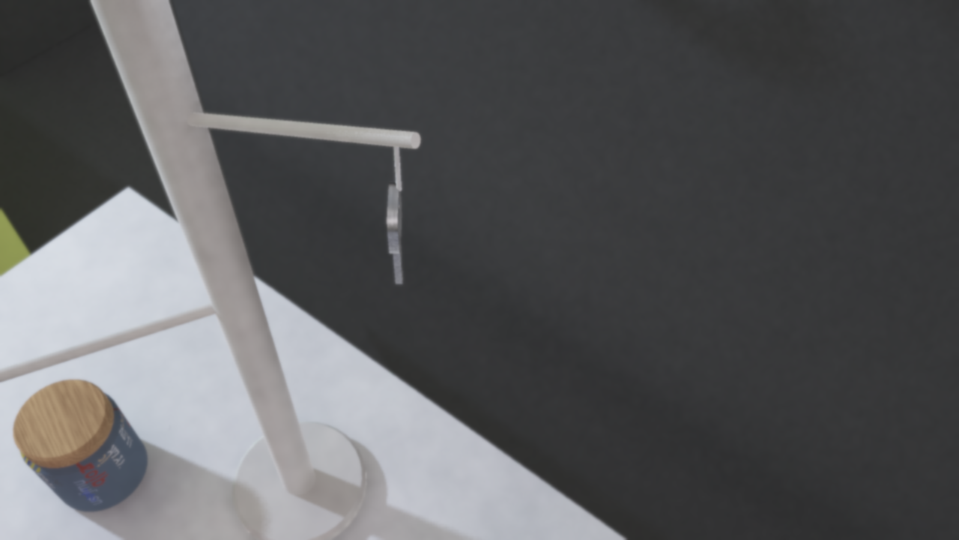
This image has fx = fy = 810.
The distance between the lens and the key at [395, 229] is 29.2 cm.
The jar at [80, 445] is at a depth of 56.9 cm.
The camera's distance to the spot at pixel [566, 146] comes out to 57.0 cm.
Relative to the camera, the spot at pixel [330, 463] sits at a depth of 65.2 cm.
